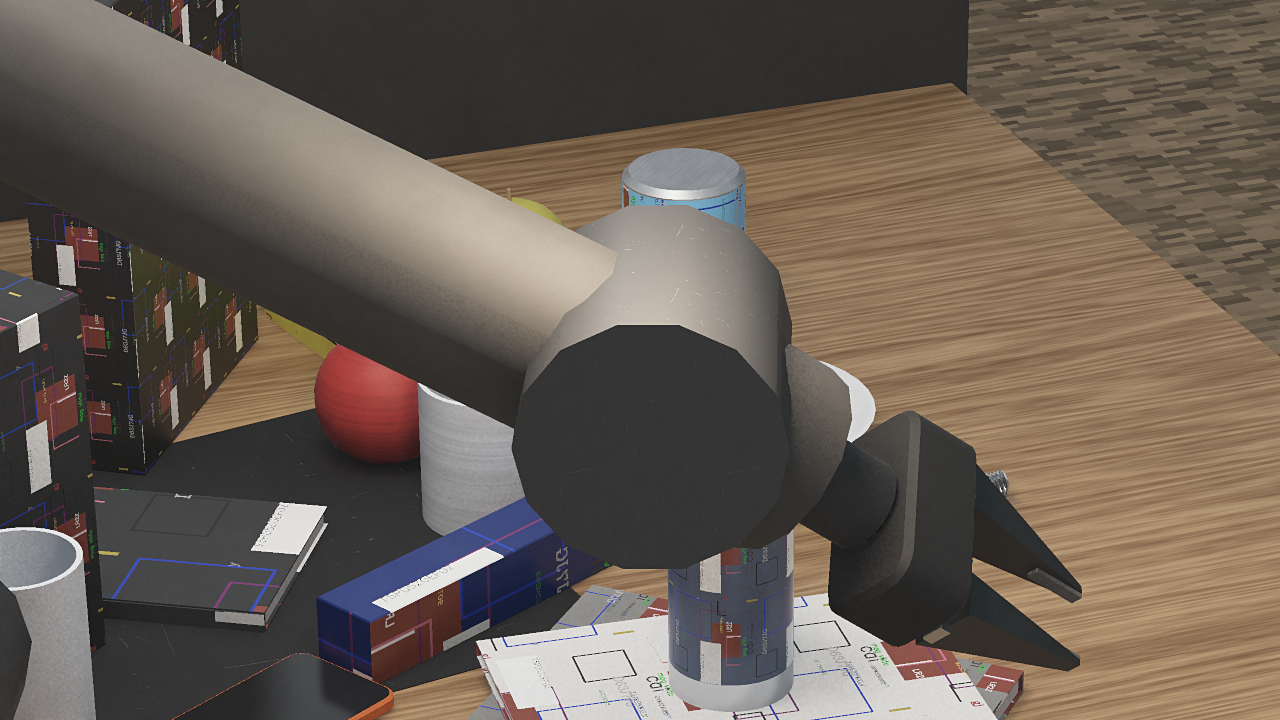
closest to lens, point 267,204 or point 354,444 ... Point 267,204.
lens-to-box at 447,592 distance ... 2.09 m.
farther object (point 803,710 | point 200,387) ... Point 200,387.
deeper object, point 285,79 vs point 794,650 ... Point 285,79.
